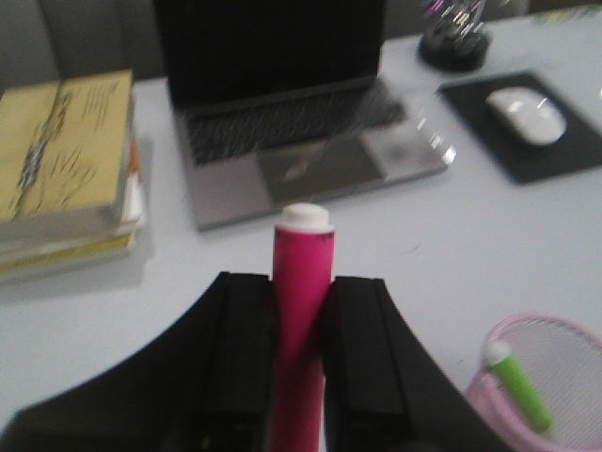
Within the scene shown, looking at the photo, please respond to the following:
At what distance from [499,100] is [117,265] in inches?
20.31

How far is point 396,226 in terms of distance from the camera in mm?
490

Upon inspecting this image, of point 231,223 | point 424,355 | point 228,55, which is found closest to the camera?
point 424,355

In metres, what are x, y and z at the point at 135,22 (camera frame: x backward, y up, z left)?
(-0.830, 0.326, 0.296)

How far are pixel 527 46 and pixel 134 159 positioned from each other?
65.0 centimetres

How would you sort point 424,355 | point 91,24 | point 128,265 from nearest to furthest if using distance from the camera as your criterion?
point 424,355
point 128,265
point 91,24

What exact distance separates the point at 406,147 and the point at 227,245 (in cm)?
25.5

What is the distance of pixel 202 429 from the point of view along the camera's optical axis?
0.072m

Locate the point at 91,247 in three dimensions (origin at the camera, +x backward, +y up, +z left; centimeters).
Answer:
(-44.2, -4.0, 20.0)

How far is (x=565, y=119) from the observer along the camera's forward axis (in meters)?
0.629

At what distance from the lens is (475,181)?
54.3 cm

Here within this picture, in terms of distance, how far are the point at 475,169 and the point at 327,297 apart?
1.613 ft

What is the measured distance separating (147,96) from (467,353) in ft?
1.695

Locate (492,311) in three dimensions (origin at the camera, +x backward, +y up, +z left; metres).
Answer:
(-0.421, -0.096, -0.173)

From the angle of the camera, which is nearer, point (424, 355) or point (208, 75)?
point (424, 355)

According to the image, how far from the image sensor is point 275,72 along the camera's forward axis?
0.625 meters

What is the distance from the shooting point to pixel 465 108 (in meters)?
0.643

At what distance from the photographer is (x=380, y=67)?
28.10 inches

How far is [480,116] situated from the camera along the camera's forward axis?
0.631 m

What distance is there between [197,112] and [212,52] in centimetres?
7.9

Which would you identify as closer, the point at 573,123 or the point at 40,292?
the point at 40,292

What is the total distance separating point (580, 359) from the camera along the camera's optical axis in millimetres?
295
